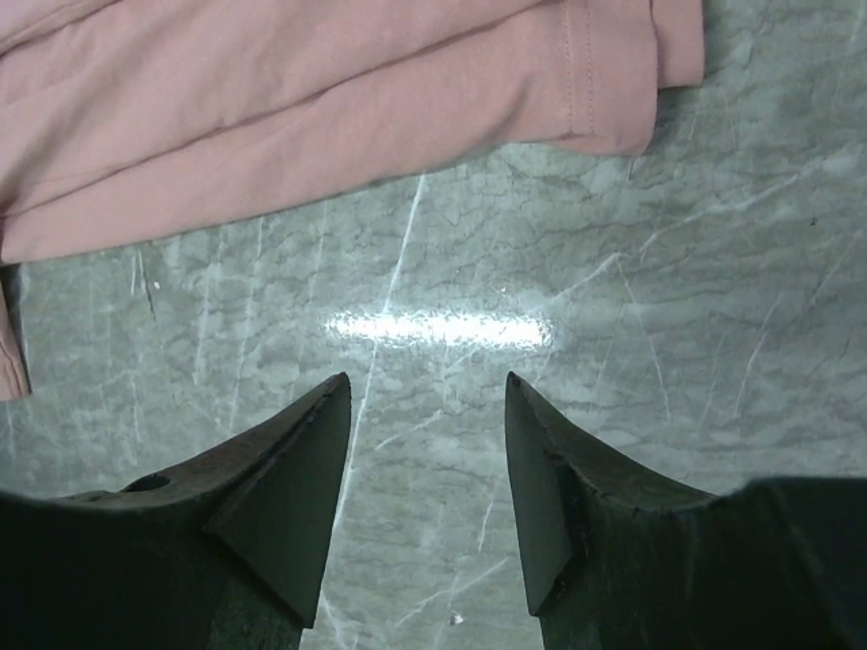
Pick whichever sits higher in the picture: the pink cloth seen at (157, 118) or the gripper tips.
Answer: the pink cloth seen at (157, 118)
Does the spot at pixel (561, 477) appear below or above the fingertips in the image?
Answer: below
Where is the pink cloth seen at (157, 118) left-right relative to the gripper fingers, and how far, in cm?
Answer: left by 13.2 centimetres
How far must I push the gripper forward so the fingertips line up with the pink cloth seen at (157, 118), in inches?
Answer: approximately 6.0 inches
